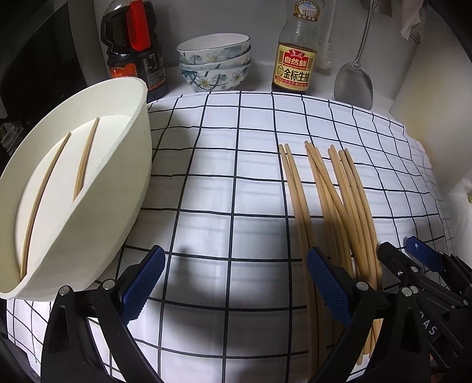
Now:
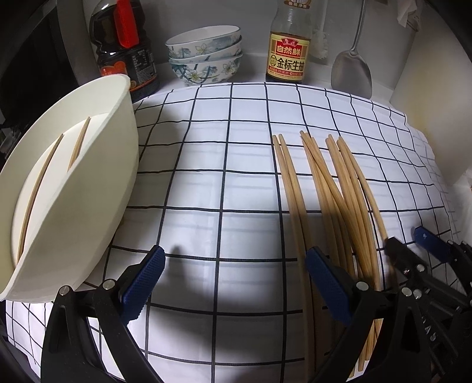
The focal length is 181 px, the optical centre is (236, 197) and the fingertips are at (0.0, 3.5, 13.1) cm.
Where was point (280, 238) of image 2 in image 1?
[286, 240]
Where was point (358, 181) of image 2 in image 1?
[357, 190]
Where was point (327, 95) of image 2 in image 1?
[330, 106]
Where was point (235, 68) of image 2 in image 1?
[243, 76]
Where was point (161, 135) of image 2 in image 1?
[172, 140]
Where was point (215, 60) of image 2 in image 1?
[225, 68]
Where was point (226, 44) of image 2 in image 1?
[236, 53]
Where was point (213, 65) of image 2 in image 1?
[223, 73]
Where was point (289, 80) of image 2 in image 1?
[295, 90]
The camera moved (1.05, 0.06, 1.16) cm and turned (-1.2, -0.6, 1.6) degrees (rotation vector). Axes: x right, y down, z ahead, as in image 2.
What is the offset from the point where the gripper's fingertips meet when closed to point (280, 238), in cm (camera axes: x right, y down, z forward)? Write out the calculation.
Same point in image 1: (286, 240)
Lens distortion: small
Without the rotation = (286, 240) rotated by (1.2, 0.6, -1.6) degrees = (289, 235)
Disparity in x = 289 − 280 = 9 px, too small to triangulate
Depth by eye ≈ 13.1 cm
Right of the camera ≈ 3.3 cm
Down from the camera ≈ 3.1 cm
From the fingertips = (right, down, depth) − fingertips = (3.3, 3.1, 13.1) − (0.0, 3.5, 13.1) = (3.3, -0.4, 0.0) cm
If I closed now, would that point be between the fingertips? maybe
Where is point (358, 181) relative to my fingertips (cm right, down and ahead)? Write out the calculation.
Same point in image 1: (357, 190)
Lens distortion: too large to triangulate
Depth by eye ≈ 15.9 cm
Right of the camera ≈ 12.9 cm
Down from the camera ≈ -1.6 cm
From the fingertips = (right, down, depth) − fingertips = (12.9, -1.6, 15.9) − (0.0, 3.5, 13.1) = (12.9, -5.1, 2.8) cm
If I closed now, would that point be between the fingertips? no
